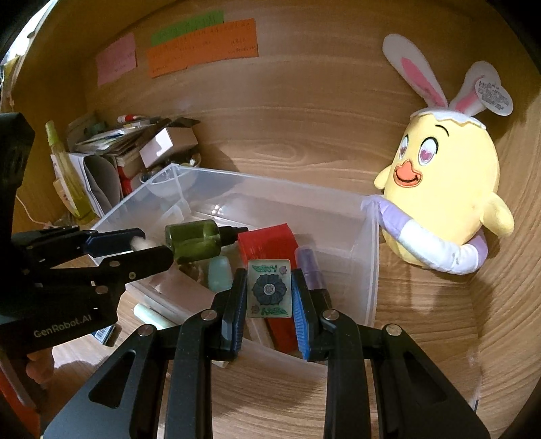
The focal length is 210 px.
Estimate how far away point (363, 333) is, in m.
0.068
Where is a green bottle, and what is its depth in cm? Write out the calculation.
Location: (194, 241)
Opposite edges: (204, 220), (210, 258)
Size in the image = √((210 − 204)² + (258 − 220)²) = 38 px
Real size ≈ 3.9 cm
Distance from the camera = focal length × real size / size in the image = 210 × 3.9 / 38 = 21.6 cm
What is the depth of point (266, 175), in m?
0.341
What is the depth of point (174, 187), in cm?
26.9
